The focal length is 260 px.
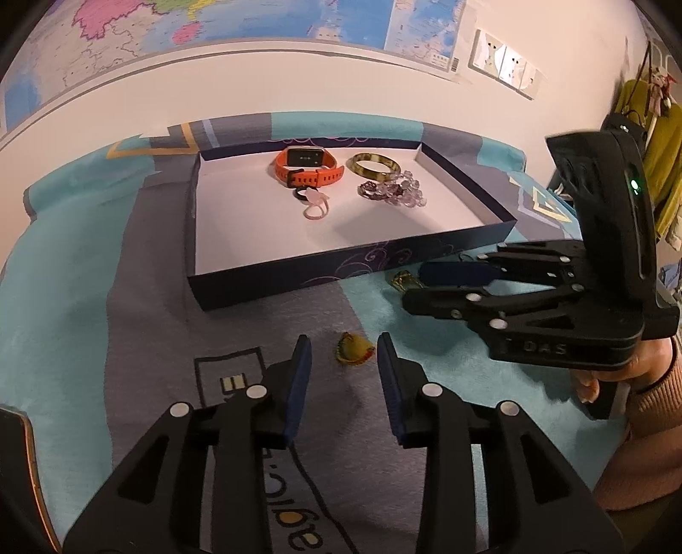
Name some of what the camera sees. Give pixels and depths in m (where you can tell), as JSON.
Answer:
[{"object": "small amber ring", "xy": [354, 348]}, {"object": "dark blue tray", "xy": [341, 273], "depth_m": 0.173}, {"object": "orange watch", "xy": [307, 168]}, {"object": "mottled bangle", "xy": [373, 165]}]

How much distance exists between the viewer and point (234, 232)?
0.190 metres

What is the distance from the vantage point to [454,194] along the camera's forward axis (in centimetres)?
29.9

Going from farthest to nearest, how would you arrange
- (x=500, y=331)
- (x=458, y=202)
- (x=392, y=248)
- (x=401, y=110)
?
1. (x=401, y=110)
2. (x=458, y=202)
3. (x=392, y=248)
4. (x=500, y=331)

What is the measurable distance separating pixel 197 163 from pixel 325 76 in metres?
0.218

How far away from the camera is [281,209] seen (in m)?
0.219

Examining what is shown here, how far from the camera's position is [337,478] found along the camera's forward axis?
0.318 ft

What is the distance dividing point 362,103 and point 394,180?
17.9 cm

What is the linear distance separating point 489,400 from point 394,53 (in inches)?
17.35

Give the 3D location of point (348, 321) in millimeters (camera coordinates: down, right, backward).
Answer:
(29, 4, -159)

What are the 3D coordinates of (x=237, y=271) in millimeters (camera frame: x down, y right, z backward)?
(-2, -57, -134)

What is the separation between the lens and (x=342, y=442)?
0.110m

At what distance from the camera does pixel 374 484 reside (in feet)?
0.315

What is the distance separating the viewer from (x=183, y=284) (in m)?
0.153

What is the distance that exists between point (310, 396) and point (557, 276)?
16.9 cm

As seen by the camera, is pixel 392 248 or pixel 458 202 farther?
pixel 458 202

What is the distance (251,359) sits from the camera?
0.132 meters

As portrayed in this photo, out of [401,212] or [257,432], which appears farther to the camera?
[401,212]
